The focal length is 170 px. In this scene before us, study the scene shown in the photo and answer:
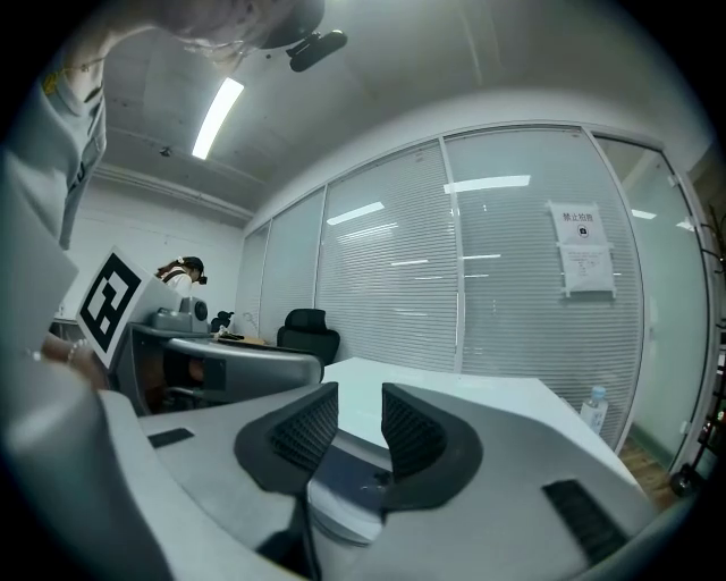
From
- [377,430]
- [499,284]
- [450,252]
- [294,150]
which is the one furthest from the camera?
[294,150]

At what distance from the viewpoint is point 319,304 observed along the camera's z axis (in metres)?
1.332

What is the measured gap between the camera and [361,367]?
38.7 centimetres

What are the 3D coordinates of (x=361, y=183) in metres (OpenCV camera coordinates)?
(-0.019, -0.927, 1.223)

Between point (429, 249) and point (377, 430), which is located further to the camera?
point (429, 249)

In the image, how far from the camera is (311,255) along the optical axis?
4.733 ft

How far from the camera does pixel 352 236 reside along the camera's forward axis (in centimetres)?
121.2

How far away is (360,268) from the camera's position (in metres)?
1.142

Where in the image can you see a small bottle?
[598,407]

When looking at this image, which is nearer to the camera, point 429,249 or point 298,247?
point 429,249

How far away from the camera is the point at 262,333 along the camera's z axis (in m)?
1.852

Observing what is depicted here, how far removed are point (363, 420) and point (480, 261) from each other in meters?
0.875

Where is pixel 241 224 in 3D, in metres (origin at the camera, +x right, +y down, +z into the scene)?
(-2.217, -1.348, 2.565)

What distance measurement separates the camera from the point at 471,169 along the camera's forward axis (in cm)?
77.1

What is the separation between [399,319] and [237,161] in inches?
127.89

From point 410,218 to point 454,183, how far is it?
34.5cm

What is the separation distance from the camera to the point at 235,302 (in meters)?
2.515

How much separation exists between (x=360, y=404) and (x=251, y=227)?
3.141 metres
